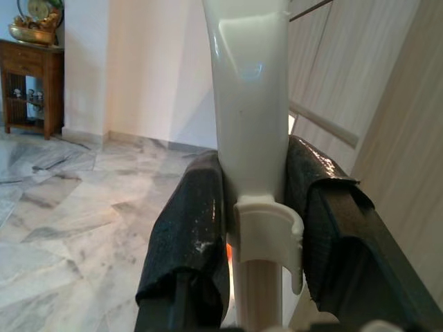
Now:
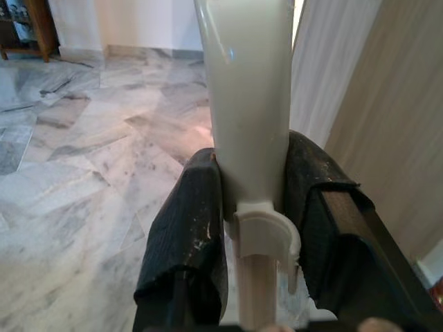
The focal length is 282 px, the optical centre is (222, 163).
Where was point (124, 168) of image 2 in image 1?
[102, 259]
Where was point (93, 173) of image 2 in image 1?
[68, 261]
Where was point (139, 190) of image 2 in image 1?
[114, 286]
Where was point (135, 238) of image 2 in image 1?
out of view
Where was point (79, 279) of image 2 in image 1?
out of view
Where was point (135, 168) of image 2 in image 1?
[113, 260]
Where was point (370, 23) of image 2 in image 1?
[353, 164]
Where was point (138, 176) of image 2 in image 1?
[115, 269]
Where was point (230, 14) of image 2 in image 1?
moved
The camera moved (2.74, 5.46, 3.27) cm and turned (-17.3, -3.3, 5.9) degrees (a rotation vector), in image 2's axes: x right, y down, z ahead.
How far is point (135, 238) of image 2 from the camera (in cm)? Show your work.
Same point in image 1: out of view, so can't triangulate
Depth by eye ≈ 101.8 cm
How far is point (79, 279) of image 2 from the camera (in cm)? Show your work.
Same point in image 1: out of view, so can't triangulate
Depth by eye ≈ 88.6 cm
